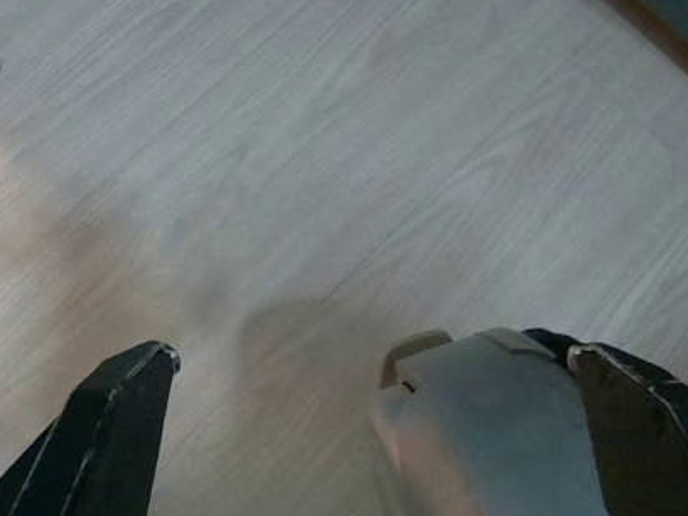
(1) Say which is nearer to the lens: the surface at [29, 290] or the surface at [385, 14].
Solution: the surface at [29, 290]
(2) How far away does the surface at [410, 127] sit from the point where this was shot?
Solution: roughly 536 mm
(3) Please determine how far apart the surface at [641, 236] and the surface at [641, 76] are.
Solution: roughly 139 mm
(4) How much distance separates the camera from the surface at [314, 107]?
Solution: roughly 531 mm
(5) What's the z-distance of the surface at [641, 236] from the camera?
Solution: roughly 533 mm
